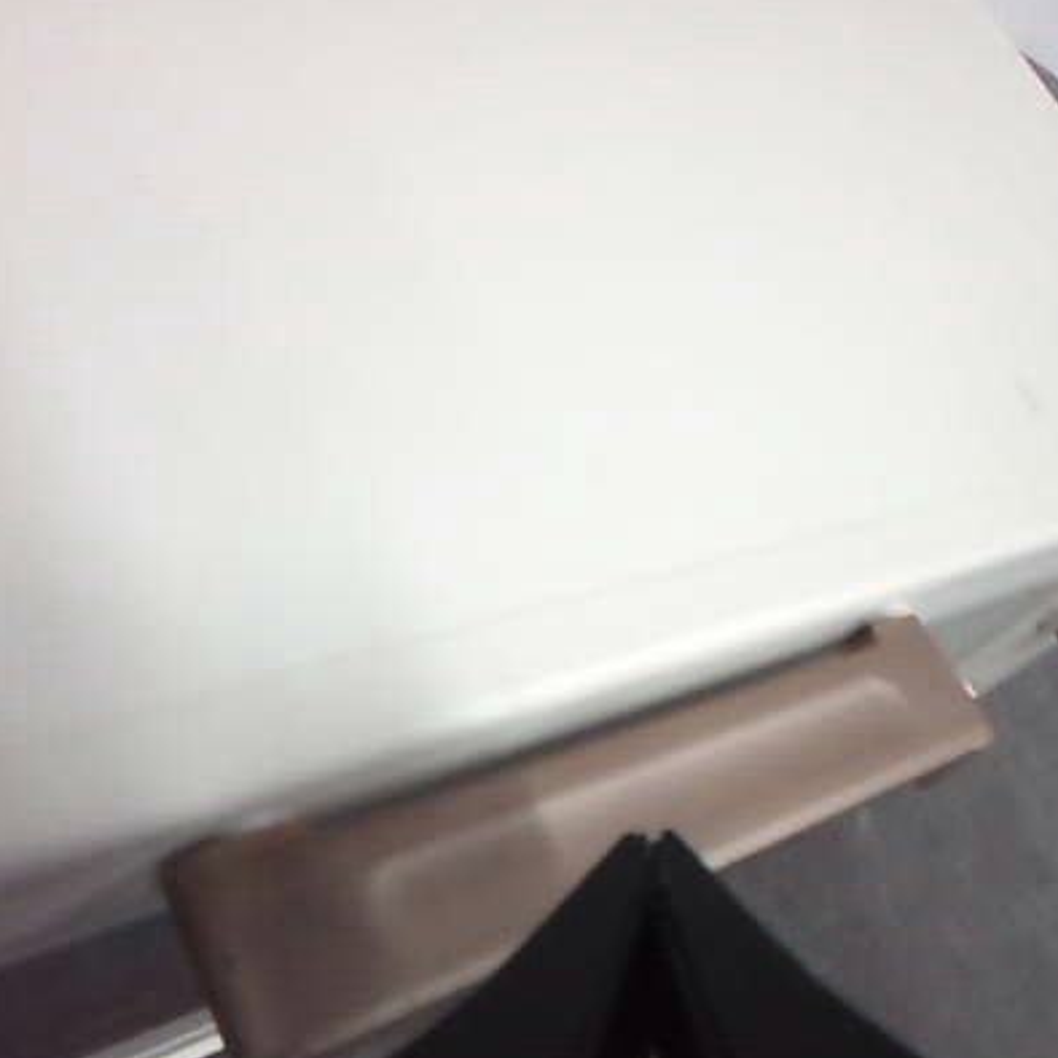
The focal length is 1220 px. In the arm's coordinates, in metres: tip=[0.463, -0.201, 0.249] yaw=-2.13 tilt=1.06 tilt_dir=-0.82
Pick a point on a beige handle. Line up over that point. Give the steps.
Beige handle: pixel (578, 841)
Spot straight below the gripper: (564, 1003)
Gap right in the picture ≈ 0.006 m
Gap up in the picture ≈ 0.028 m
Picture right, in the arm's axes = (cos(yaw), sin(yaw)) = (cos(-2.13), sin(-2.13)) = (-0.531, -0.848)
Picture up, in the arm's axes = (-sin(yaw), cos(yaw)) = (0.848, -0.531)
Move = gap right × picture right + gap up × picture up = 0.006 × (-0.531, -0.848) + 0.028 × (0.848, -0.531) = (0.021, -0.020) m
New position = tip + move = (0.463, -0.201) + (0.021, -0.020) = (0.484, -0.221) m
Length of the move = √(0.021² + (-0.020)²) = 0.029 m
Lined up before moving (within 0.02 m)? 0.029 ≥ 0.02, so no
